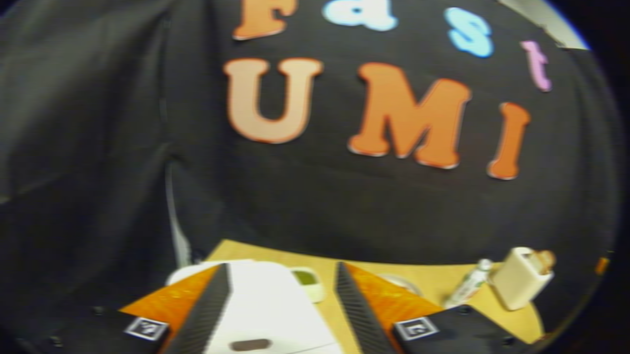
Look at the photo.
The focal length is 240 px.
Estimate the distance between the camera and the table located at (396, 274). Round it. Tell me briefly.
The table located at (396, 274) sits about 66cm away.
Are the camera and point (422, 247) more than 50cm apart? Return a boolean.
True
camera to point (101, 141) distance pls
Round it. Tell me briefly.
46cm.
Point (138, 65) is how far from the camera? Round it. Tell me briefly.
It's 53cm away.
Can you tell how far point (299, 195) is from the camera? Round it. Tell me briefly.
Maybe 75cm.
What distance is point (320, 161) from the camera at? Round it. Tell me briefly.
The depth is 70cm.
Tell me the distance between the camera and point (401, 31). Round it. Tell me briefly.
The depth is 54cm.
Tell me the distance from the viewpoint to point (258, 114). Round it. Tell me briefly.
I'd estimate 68cm.
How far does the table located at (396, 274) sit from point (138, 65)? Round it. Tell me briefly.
approx 119cm
